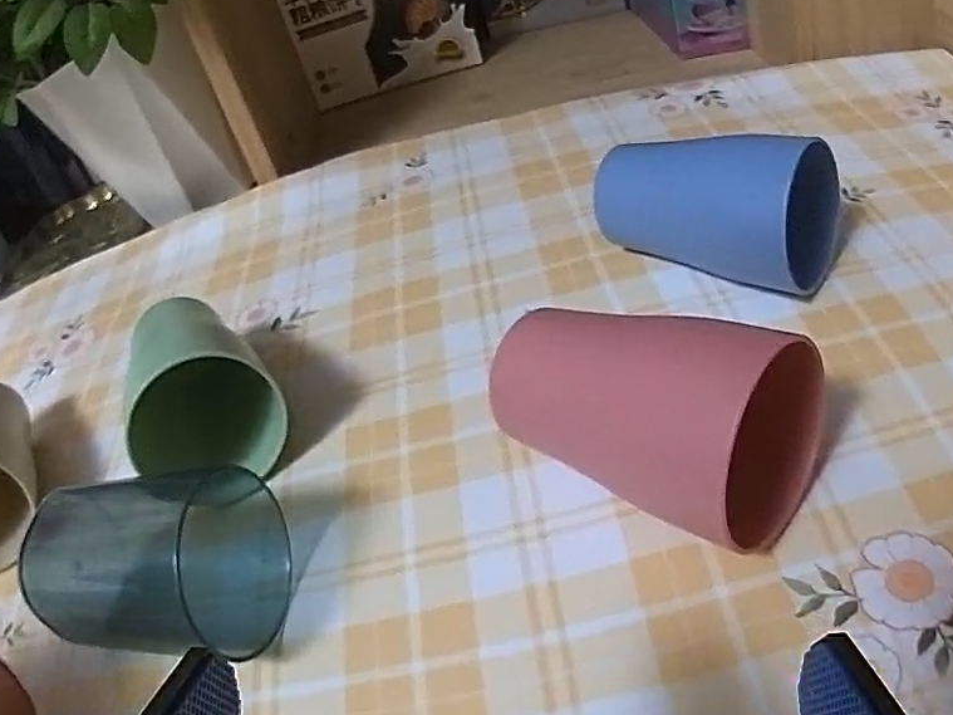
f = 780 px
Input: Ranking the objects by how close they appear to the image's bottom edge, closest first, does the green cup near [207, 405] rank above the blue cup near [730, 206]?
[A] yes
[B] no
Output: [A] yes
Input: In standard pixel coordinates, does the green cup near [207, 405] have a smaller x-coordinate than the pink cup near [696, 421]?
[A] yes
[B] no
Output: [A] yes
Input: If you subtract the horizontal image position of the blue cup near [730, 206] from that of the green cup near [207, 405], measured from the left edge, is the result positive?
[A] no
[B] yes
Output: [A] no
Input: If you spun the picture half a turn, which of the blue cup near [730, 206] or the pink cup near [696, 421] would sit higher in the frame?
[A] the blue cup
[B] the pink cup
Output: [B] the pink cup
